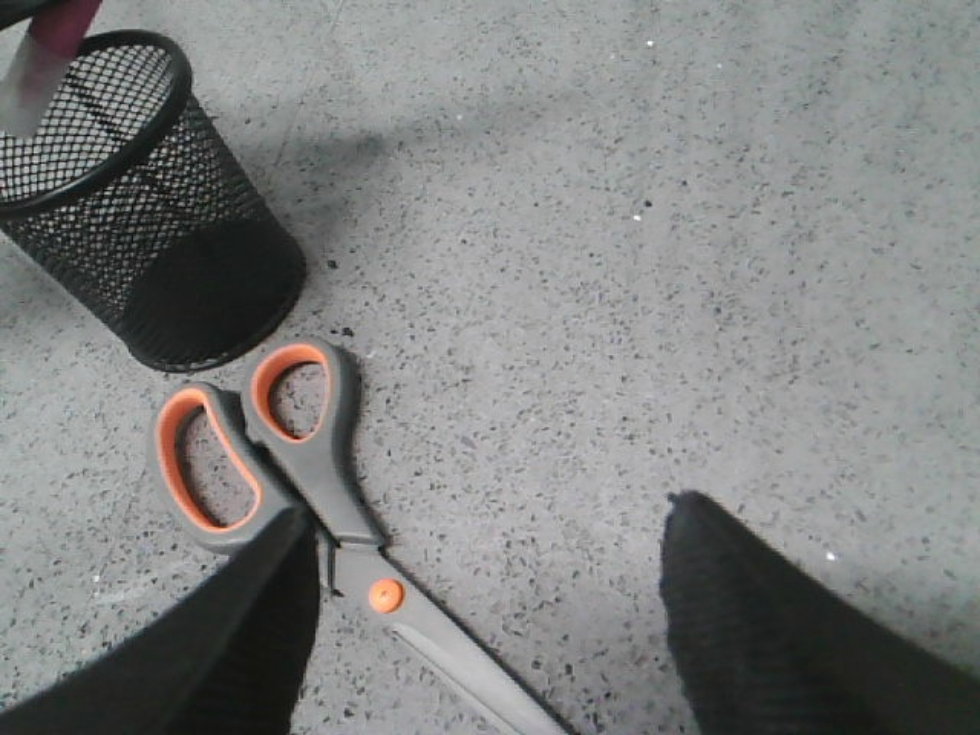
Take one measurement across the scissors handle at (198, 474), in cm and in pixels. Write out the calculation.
Physical span: about 3.3 cm
Opposite edges: (163, 495), (250, 444)
Apparent span = sqrt((250 - 163)^2 + (495 - 444)^2) = 101 px
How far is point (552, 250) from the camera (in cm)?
29.7
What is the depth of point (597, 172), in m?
0.316
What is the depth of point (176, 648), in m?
0.076
